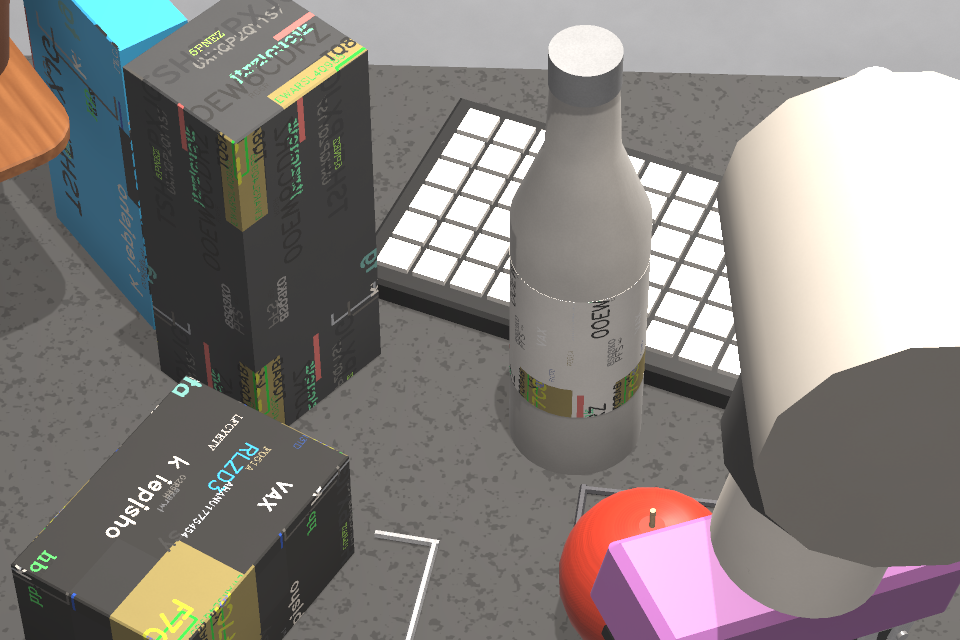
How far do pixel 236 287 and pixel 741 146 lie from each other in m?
0.382

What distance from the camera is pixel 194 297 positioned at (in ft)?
4.365

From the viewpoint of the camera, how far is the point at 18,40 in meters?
2.024

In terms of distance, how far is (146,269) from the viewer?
138.5 centimetres

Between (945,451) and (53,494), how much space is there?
554mm

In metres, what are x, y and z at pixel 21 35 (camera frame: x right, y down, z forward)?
(-0.306, -0.190, 2.021)

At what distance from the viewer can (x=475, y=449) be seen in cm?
136.8

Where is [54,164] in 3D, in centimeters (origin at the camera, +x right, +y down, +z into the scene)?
(-20.1, -7.3, 143.0)

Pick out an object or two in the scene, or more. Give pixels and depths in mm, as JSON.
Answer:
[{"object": "box", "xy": [258, 203], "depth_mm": 1261}]

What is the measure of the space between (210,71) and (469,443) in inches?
8.82

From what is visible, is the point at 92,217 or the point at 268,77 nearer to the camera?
the point at 268,77

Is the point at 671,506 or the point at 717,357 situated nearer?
the point at 671,506

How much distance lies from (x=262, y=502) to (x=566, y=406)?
147 mm

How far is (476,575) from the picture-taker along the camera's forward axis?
4.331 ft

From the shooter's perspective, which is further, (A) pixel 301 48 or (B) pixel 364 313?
(B) pixel 364 313

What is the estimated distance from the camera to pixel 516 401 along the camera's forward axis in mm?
1345

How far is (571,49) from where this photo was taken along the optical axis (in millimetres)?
1206

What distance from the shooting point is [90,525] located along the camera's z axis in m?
1.253
